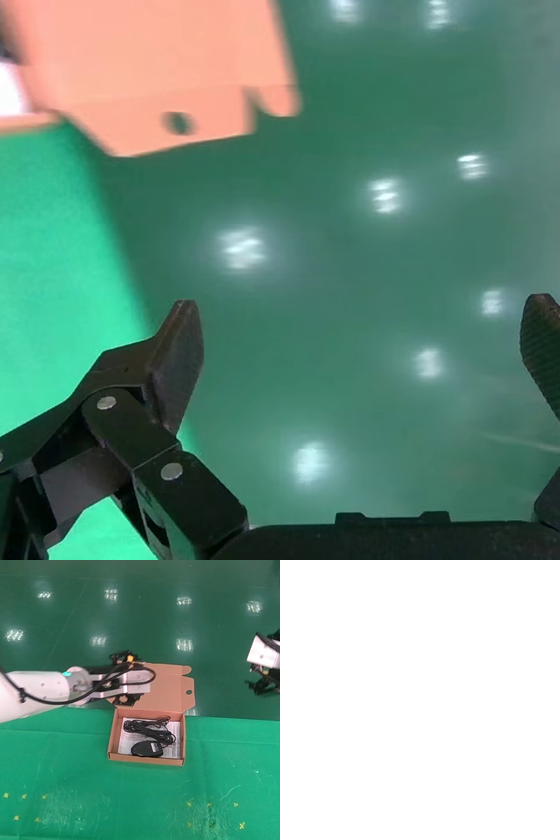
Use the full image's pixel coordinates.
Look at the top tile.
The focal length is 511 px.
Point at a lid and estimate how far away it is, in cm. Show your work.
Position in the image: (147, 70)
Endpoints: (21, 77), (292, 77)
Span in the image = 292 - 21 = 271 px
Real span ≈ 24.6 cm
Depth = focal length * real span / span in the image = 511 * 24.6 / 271 = 46.4 cm
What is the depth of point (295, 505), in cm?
46.7
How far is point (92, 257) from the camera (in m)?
0.396
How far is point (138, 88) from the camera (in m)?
0.428
